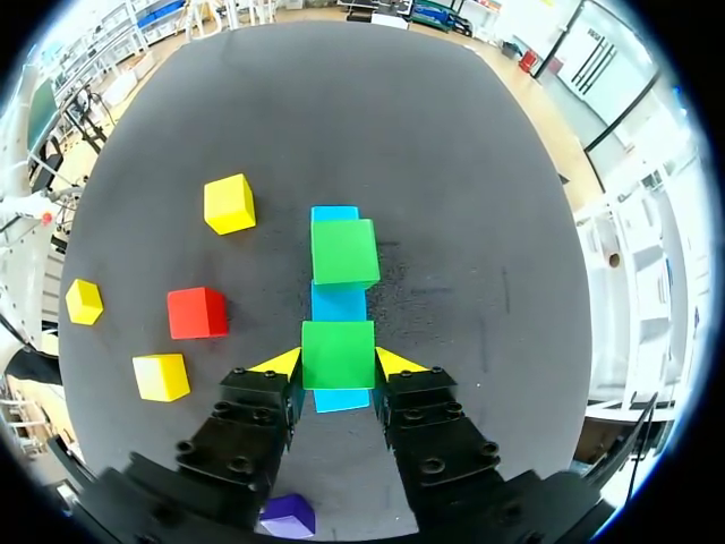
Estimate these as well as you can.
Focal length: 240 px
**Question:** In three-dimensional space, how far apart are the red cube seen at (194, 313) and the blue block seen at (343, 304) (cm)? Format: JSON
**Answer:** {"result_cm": 9.0}

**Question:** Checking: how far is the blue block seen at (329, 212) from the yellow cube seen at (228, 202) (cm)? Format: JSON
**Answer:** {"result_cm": 6.8}

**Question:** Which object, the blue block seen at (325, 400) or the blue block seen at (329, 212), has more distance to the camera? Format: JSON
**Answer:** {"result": "blue block seen at (329, 212)"}

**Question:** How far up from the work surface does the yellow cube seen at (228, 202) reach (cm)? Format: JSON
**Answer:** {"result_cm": 2.8}

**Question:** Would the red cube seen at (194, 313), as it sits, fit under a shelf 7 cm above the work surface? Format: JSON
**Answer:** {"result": true}

